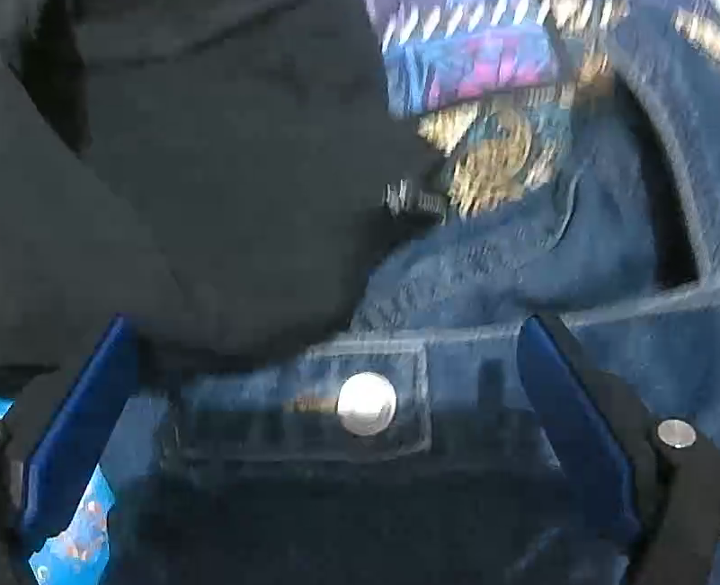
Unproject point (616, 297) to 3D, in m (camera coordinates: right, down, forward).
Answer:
(0.078, 0.005, 0.157)

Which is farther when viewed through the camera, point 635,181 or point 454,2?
point 454,2

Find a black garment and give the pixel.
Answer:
(74, 132)

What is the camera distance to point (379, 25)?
0.21m

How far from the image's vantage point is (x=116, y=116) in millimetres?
196

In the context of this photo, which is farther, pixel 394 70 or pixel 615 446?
pixel 394 70

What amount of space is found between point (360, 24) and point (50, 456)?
0.19 m

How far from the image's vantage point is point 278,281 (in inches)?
5.19

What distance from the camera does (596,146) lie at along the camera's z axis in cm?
16.2

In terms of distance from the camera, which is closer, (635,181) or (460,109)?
(635,181)

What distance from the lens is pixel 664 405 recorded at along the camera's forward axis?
5.34 inches

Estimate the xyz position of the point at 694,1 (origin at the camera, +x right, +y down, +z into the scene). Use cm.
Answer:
(25.4, -19.7, 31.0)

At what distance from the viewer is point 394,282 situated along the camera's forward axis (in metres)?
0.18

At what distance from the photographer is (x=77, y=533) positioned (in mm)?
189

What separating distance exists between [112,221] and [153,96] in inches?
4.58

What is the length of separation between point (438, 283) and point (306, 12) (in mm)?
120

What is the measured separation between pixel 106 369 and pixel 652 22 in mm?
168

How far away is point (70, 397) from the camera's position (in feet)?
0.26

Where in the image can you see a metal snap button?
[368, 400]
